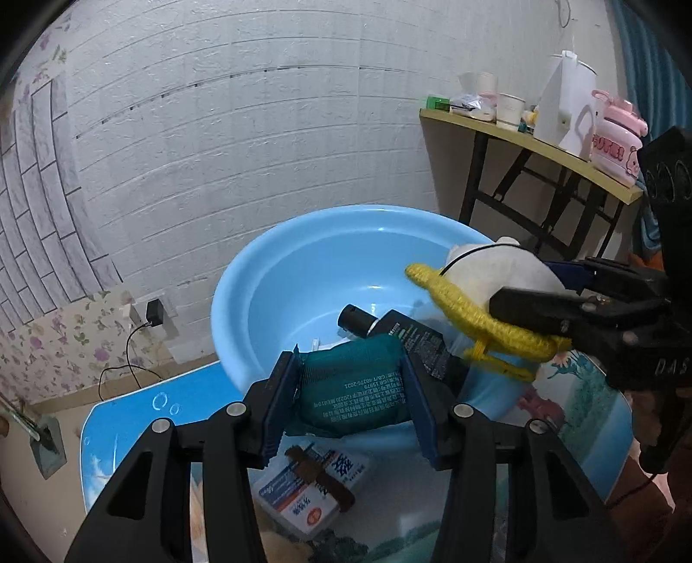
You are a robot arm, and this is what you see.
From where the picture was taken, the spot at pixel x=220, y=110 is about 0.42 meters away.
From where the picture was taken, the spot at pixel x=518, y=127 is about 0.43 meters away.
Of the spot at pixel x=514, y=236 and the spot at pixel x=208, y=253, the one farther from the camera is the spot at pixel x=514, y=236.
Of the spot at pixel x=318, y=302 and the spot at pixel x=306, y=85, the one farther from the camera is the spot at pixel x=306, y=85.
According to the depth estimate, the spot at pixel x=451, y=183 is 0.83 meters from the camera.
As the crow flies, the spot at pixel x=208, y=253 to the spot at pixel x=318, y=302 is 0.47 meters.
